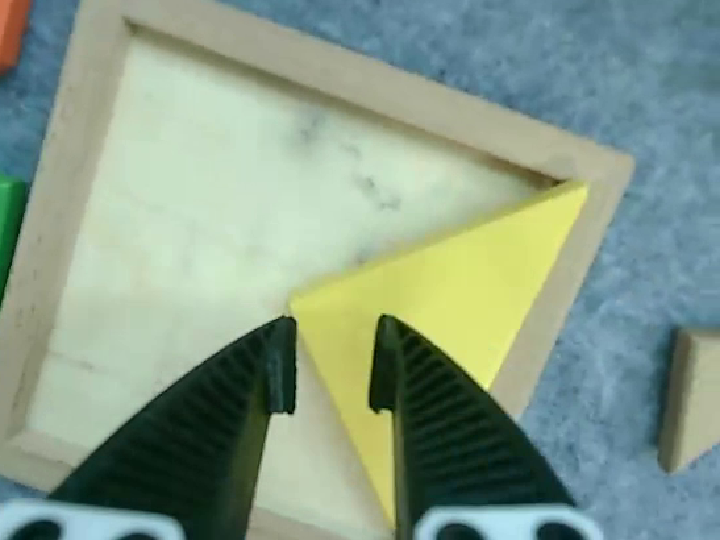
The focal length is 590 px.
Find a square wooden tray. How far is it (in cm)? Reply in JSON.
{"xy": [333, 73], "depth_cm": 12.4}
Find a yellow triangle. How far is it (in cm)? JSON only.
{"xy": [452, 291], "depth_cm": 12.8}
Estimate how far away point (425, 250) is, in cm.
12.7
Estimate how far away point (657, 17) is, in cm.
12.7
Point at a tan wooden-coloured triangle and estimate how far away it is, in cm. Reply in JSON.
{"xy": [702, 395], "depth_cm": 13.3}
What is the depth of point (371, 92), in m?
0.12
